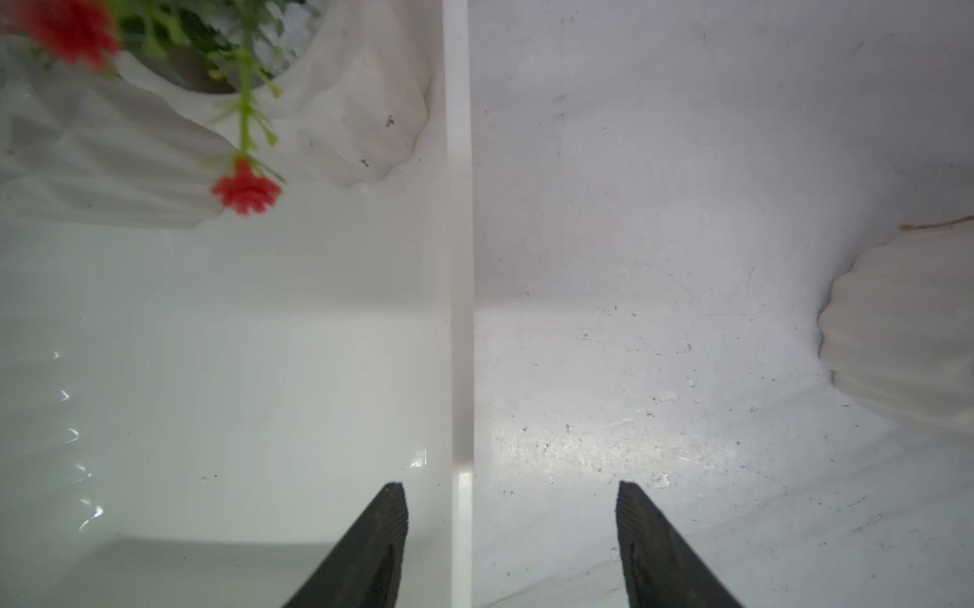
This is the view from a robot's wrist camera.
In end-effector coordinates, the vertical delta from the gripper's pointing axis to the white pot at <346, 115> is 0.09 metres up.
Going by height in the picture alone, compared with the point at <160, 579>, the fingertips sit higher.
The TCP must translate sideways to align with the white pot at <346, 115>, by 0.06 metres left.
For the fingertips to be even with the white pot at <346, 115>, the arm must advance 0.08 metres.
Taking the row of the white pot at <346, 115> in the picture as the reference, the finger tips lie below it.
